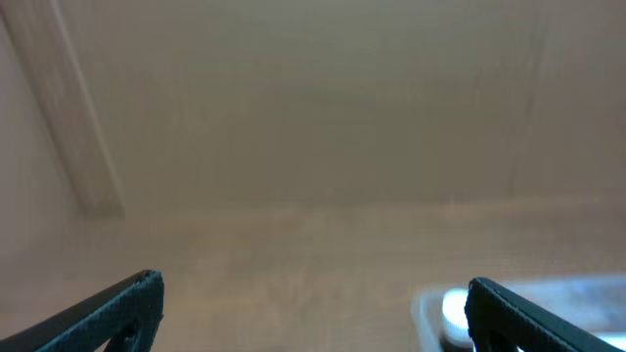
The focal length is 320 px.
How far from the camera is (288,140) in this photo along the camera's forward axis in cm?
60.7

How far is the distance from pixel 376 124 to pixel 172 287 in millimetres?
434

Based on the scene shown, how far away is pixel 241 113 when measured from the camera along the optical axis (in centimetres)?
58.9

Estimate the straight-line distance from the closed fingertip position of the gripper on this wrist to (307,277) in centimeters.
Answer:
38.6

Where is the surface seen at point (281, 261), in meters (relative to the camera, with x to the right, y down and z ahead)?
(-0.053, 0.134, 0.505)

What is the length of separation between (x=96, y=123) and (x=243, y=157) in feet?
0.938

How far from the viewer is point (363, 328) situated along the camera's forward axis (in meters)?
0.372

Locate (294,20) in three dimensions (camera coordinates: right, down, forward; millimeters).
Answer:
(-32, -261, 526)

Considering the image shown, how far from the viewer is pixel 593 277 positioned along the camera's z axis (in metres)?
0.422

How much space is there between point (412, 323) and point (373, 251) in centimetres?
14.8

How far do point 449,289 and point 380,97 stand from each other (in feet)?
1.105

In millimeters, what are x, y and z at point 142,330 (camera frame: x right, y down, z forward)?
(-46, 42, 85)

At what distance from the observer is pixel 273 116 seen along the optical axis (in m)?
0.590

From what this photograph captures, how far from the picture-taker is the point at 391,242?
0.533m

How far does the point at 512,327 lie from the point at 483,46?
0.583 metres

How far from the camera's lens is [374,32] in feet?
1.744

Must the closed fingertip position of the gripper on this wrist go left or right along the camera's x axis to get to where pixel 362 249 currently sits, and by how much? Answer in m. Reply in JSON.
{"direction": "right", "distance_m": 0.079}

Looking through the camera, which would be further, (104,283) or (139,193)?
(139,193)

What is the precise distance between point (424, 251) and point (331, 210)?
0.700 ft

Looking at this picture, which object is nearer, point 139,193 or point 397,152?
point 397,152

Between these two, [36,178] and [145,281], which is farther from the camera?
[36,178]

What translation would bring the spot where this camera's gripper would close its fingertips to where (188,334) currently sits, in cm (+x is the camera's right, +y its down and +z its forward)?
(-15.1, 15.6, 28.4)

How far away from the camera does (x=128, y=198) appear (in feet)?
2.173

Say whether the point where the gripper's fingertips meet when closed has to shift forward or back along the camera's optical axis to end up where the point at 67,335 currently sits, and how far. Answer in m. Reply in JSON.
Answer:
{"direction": "back", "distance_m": 0.035}

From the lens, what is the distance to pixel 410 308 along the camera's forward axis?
1.295 feet

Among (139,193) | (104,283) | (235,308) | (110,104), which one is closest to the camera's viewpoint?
(235,308)

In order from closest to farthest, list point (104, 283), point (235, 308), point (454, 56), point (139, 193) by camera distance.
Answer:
point (235, 308), point (104, 283), point (454, 56), point (139, 193)
